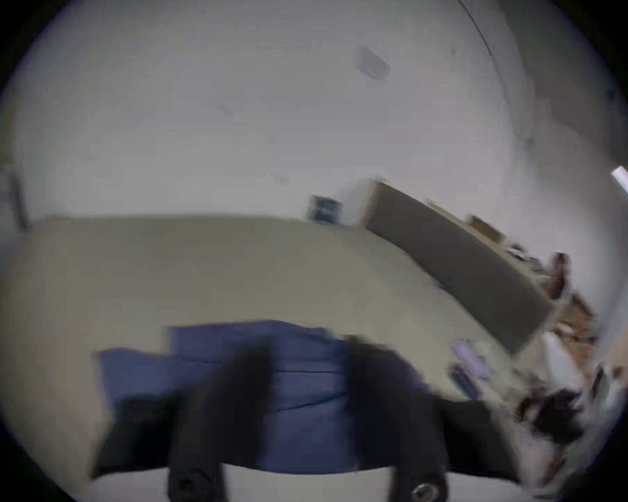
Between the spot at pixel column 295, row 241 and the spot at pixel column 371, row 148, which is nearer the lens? The spot at pixel column 295, row 241 is nearer the lens.
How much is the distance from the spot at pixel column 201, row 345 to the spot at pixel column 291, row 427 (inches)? Estimated: 9.2 in.
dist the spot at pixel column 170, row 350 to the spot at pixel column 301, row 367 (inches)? That's roughly 10.4 in.
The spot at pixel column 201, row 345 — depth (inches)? Around 12.5 in.
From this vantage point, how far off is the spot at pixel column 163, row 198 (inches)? Looks like 27.3 in.
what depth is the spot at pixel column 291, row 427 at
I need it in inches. I'd estimate 7.8 in.
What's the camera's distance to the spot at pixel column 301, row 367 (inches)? Approximately 13.4 in.
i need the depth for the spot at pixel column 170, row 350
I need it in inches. Looks like 11.0 in.
